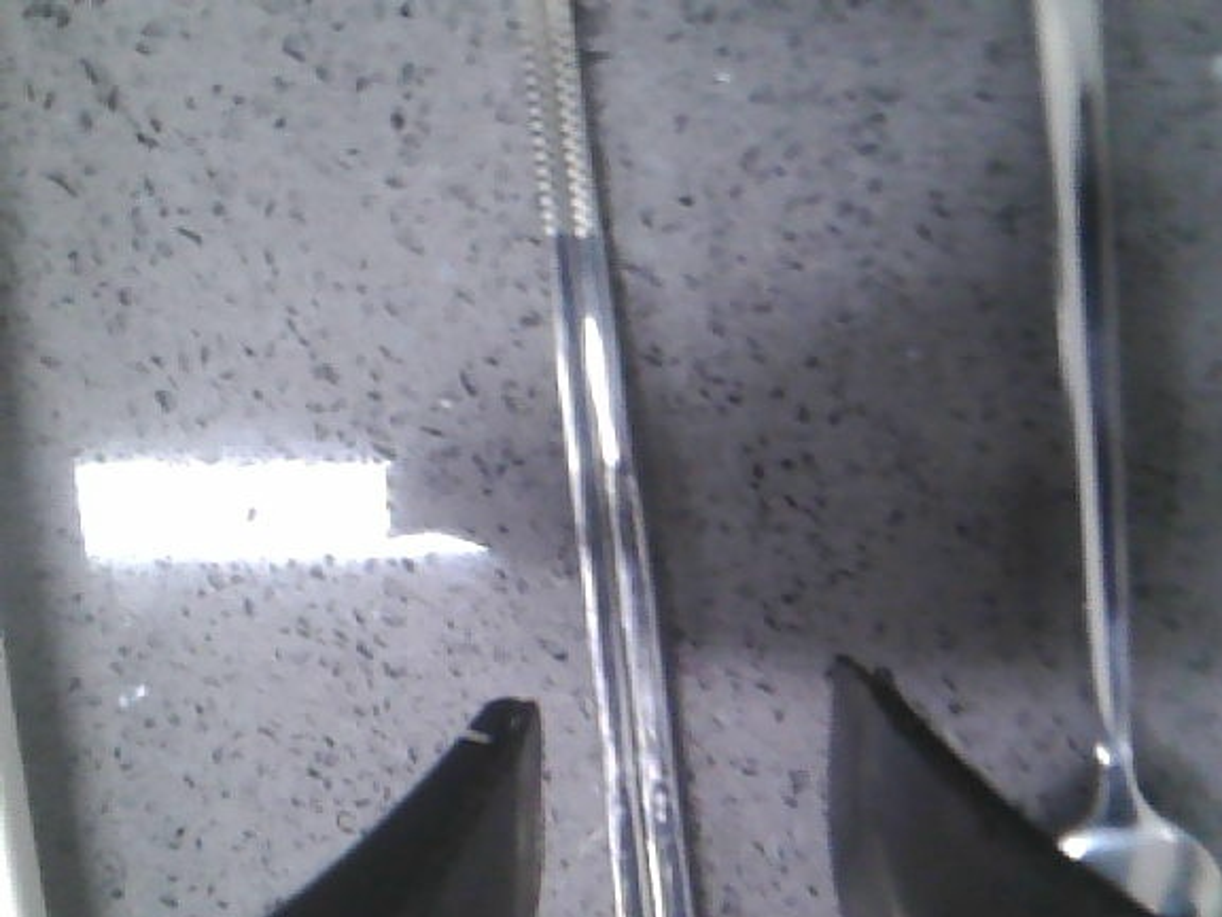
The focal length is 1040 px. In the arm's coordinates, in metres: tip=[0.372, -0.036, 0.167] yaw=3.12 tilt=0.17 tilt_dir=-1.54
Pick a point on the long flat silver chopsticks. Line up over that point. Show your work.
Long flat silver chopsticks: at (603, 531)
Where the gripper would land: (698, 626)
Error right in the picture ≈ -0.014 m
Error up in the picture ≈ 0.016 m
Picture right, in the arm's axes = (cos(yaw), sin(yaw)) = (cos(3.12), sin(3.12)) = (-1.000, 0.022)
Picture up, in the arm's axes = (-sin(yaw), cos(yaw)) = (-0.022, -1.000)
Move = error right × picture right + error up × picture up = -0.014 × (-1.000, 0.022) + 0.016 × (-0.022, -1.000) = (0.014, -0.016) m
Target = tip + move = (0.372, -0.036) + (0.014, -0.016) = (0.386, -0.052) m
Distance to move = √(0.014² + (-0.016)²) = 0.021 m
Lined up before the move (within 0.02 m)? 0.021 ≥ 0.02, so no
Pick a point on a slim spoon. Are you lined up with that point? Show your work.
Slim spoon: at (1102, 487)
Where the gripper would land: (698, 626)
Error right in the picture ≈ 0.063 m
Error up in the picture ≈ 0.020 m
Picture right, in the arm's axes = (cos(yaw), sin(yaw)) = (cos(3.12), sin(3.12)) = (-1.000, 0.022)
Picture up, in the arm's axes = (-sin(yaw), cos(yaw)) = (-0.022, -1.000)
Move = error right × picture right + error up × picture up = 0.063 × (-1.000, 0.022) + 0.020 × (-0.022, -1.000) = (-0.063, -0.019) m
Target = tip + move = (0.372, -0.036) + (-0.063, -0.019) = (0.309, -0.055) m
Distance to move = √((-0.063)² + (-0.019)²) = 0.066 m
Lined up (within 0.02 m)? 0.066 ≥ 0.02, so no
